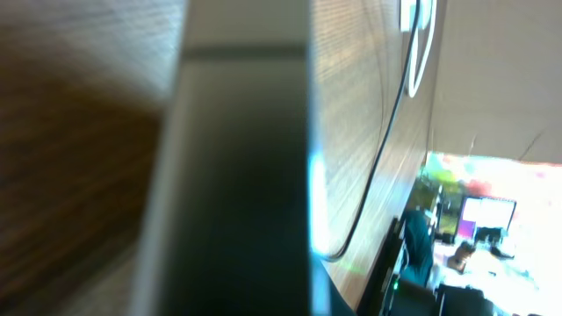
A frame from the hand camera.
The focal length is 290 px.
Query: Who is nearer to the camera, pixel (147,73) or pixel (464,25)? Use a full sentence.
Result: Of pixel (147,73) and pixel (464,25), the shallower in depth is pixel (147,73).
Query: nearer the camera? pixel (109,81) or pixel (310,188)
Use a full sentence.
Result: In the depth comparison of pixel (109,81) and pixel (310,188), the closer one is pixel (109,81).
Query: Is pixel (157,196) or pixel (334,89) the nearer one? Use a full sentence.
Result: Depth-wise, of pixel (157,196) and pixel (334,89), the nearer is pixel (157,196).
Query: How far is pixel (184,120) from where the picture was taken (cm)? Use a full sentence.
Result: Measured from the camera, pixel (184,120) is 10.1 centimeters away.
Query: I need the actual distance from pixel (147,73) to pixel (464,25), not the on-screen one. (Unit: cm) Use a full sentence.
Result: The estimated distance from pixel (464,25) to pixel (147,73) is 79.8 centimeters.
Query: How far is pixel (157,196) to pixel (310,188) (cm)? Use a full sentence.
Result: The real-world distance between pixel (157,196) and pixel (310,188) is approximately 12.1 centimeters.
Query: how far is it pixel (184,120) to pixel (334,89)
(Unit: cm) Use a full sentence.
Result: distance from pixel (184,120) to pixel (334,89) is roughly 13.5 centimeters
